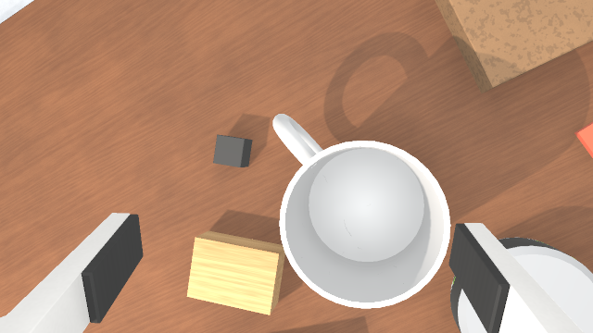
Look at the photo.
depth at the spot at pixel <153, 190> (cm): 33.1
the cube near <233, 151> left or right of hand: left
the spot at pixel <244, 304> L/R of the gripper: left
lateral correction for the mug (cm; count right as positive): +4.3
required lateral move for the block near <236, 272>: left
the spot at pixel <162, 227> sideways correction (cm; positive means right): -10.7
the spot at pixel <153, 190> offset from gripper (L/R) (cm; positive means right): -11.4
